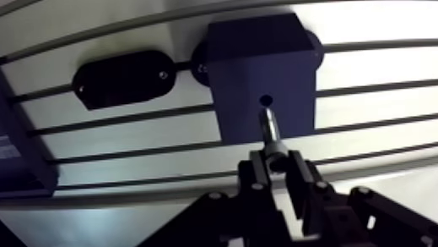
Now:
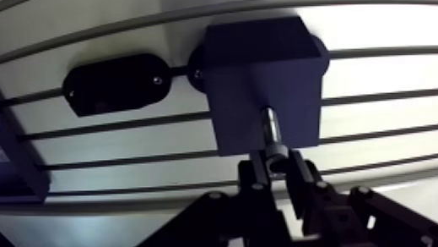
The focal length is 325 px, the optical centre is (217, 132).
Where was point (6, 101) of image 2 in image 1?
[16, 98]
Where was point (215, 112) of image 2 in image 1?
[218, 103]
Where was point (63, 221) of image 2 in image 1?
[71, 214]
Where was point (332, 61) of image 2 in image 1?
[326, 54]
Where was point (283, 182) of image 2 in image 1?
[281, 175]
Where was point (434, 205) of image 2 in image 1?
[430, 194]
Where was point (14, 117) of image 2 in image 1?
[24, 112]
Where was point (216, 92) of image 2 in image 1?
[218, 85]
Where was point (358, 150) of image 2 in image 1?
[354, 139]
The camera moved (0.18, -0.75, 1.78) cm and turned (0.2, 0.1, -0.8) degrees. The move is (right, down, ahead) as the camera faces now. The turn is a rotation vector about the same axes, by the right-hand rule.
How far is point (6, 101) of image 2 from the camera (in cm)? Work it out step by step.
Match in image 1: (16, 98)
Lens distortion: too large to triangulate
Estimated depth ≈ 29.6 cm
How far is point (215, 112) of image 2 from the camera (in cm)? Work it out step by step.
Match in image 1: (218, 103)
Lens distortion: small
Corrected for the turn = (218, 103) rotated by (-0.2, -0.1, 0.8) degrees = (218, 104)
Parallax in y = 104 - 112 = -8 px, too small to triangulate
Estimated depth ≈ 21.1 cm
